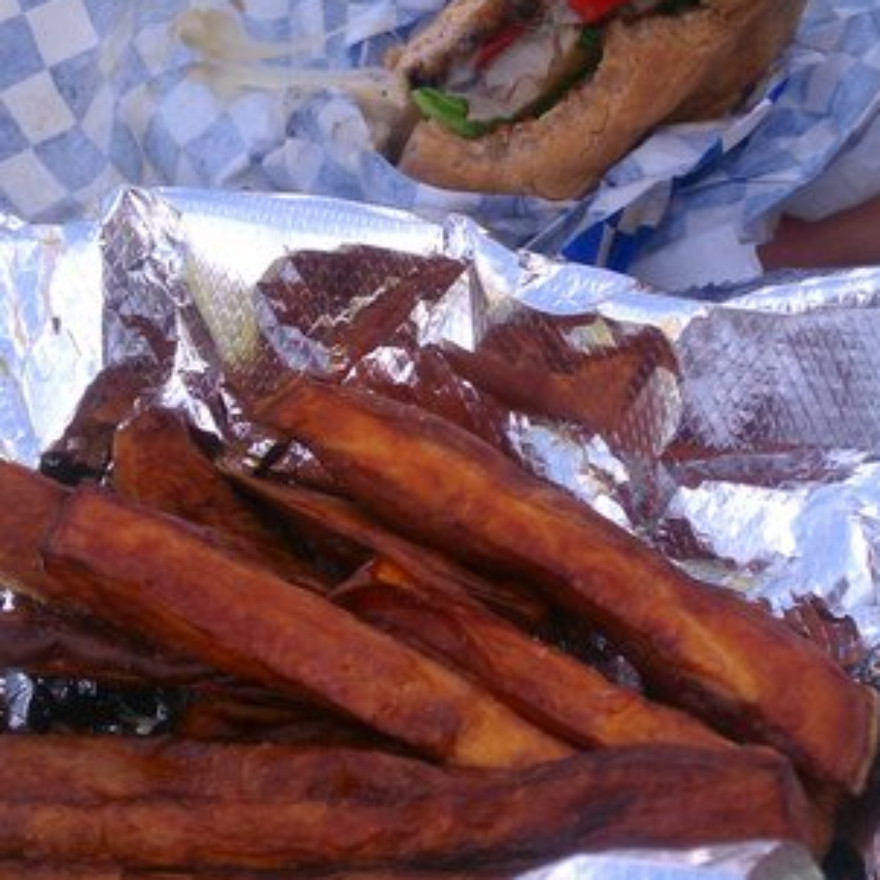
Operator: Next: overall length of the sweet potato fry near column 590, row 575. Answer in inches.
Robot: 4.0 inches.
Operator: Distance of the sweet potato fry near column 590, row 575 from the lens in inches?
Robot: That's 15.8 inches.
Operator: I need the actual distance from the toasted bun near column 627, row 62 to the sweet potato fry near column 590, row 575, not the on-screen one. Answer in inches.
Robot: 8.4 inches
